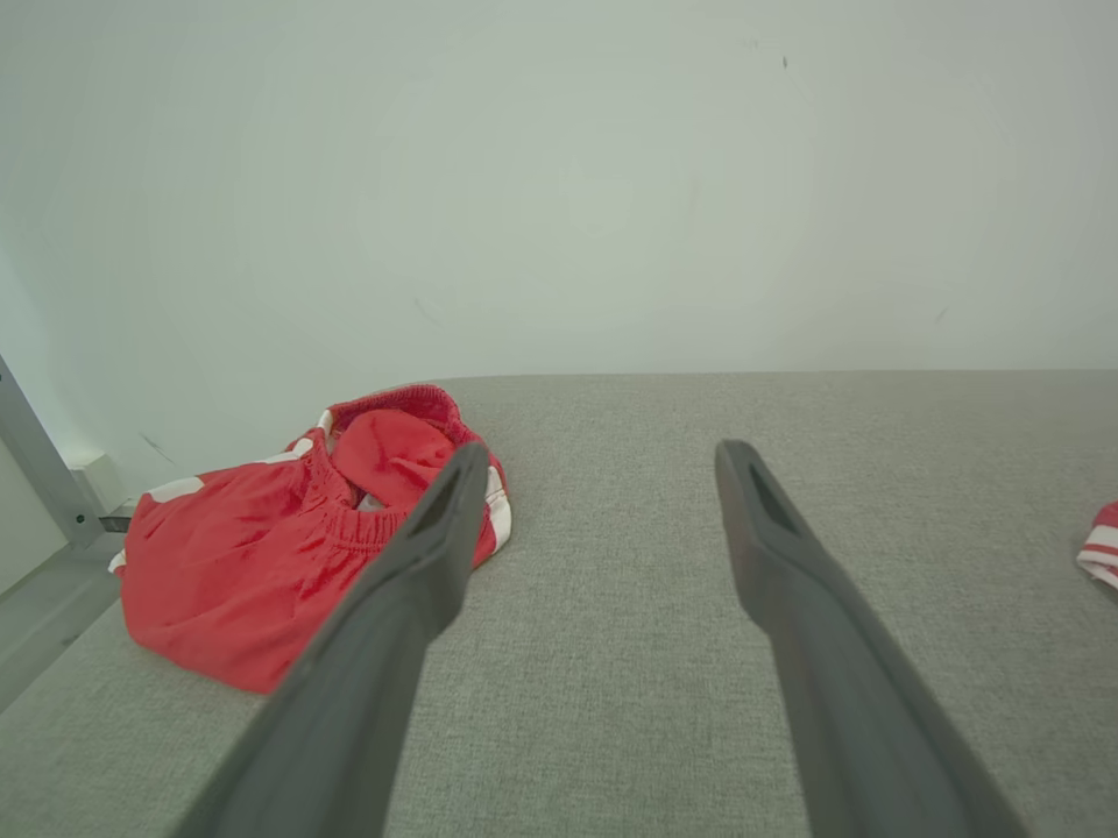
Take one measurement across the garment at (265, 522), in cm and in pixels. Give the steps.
Actual span: about 18.4 cm
Opposite edges: (158, 652), (370, 396)
Span in pixels = sqrt((370 - 158)^2 + (652 - 396)^2) = 332 px
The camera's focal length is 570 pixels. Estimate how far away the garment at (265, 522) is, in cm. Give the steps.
Depth = focal length * actual span / span in pixels = 570 * 18.4 / 332 = 31.6 cm
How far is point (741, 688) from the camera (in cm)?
22.1
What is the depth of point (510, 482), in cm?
34.9
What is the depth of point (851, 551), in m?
0.271
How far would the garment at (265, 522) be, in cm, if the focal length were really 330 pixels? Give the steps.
Depth = focal length * actual span / span in pixels = 330 * 18.4 / 332 = 18.3 cm
